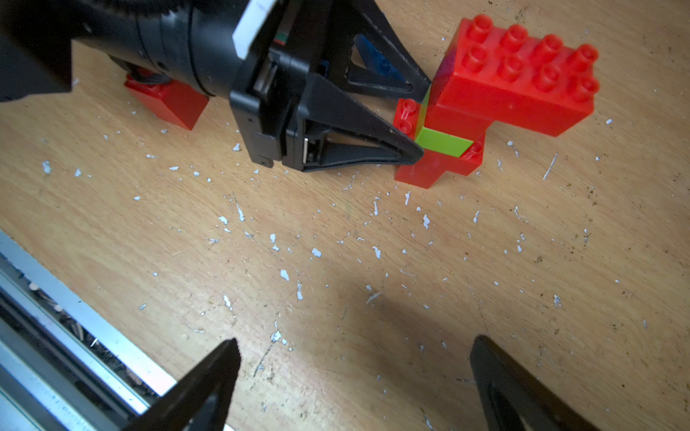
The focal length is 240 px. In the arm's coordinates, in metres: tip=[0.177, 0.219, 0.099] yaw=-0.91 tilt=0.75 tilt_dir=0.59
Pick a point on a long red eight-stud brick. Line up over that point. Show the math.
Long red eight-stud brick: at (523, 74)
Spot straight below the gripper: (343, 320)
Gap right in the picture ≈ 0.075 m
Gap up in the picture ≈ 0.108 m
Picture right, in the arm's axes = (cos(yaw), sin(yaw)) = (cos(-0.91), sin(-0.91)) = (0.614, -0.790)
Picture up, in the arm's axes = (-sin(yaw), cos(yaw)) = (0.790, 0.614)
Move = gap right * picture right + gap up * picture up = 0.075 * (0.614, -0.790) + 0.108 * (0.790, 0.614) = (0.131, 0.007) m
New position = tip + move = (0.177, 0.219) + (0.131, 0.007) = (0.308, 0.226) m
Distance to move = sqrt(0.131^2 + 0.007^2) = 0.131 m
Already lined up (within 0.02 m)? 0.131 >= 0.02, so no
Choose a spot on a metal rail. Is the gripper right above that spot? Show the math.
Metal rail: at (74, 336)
Spot straight below the gripper: (343, 320)
Gap right in the picture ≈ -0.211 m
Gap up in the picture ≈ -0.013 m
Picture right, in the arm's axes = (cos(yaw), sin(yaw)) = (cos(-0.91), sin(-0.91)) = (0.614, -0.790)
Picture up, in the arm's axes = (-sin(yaw), cos(yaw)) = (0.790, 0.614)
Move = gap right * picture right + gap up * picture up = -0.211 * (0.614, -0.790) + (-0.013) * (0.790, 0.614) = (-0.140, 0.159) m
New position = tip + move = (0.177, 0.219) + (-0.140, 0.159) = (0.037, 0.378) m
Distance to move = sqrt((-0.140)^2 + 0.159^2) = 0.212 m
Lined up (within 0.02 m)? 0.212 >= 0.02, so no
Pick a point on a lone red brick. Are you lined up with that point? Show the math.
Lone red brick: at (168, 102)
Spot straight below the gripper: (343, 320)
Gap right in the picture ≈ -0.138 m
Gap up in the picture ≈ 0.149 m
Picture right, in the arm's axes = (cos(yaw), sin(yaw)) = (cos(-0.91), sin(-0.91)) = (0.614, -0.790)
Picture up, in the arm's axes = (-sin(yaw), cos(yaw)) = (0.790, 0.614)
Move = gap right * picture right + gap up * picture up = -0.138 * (0.614, -0.790) + 0.149 * (0.790, 0.614) = (0.033, 0.201) m
New position = tip + move = (0.177, 0.219) + (0.033, 0.201) = (0.210, 0.420) m
Distance to move = sqrt(0.033^2 + 0.201^2) = 0.204 m
Lined up (within 0.02 m)? 0.204 >= 0.02, so no
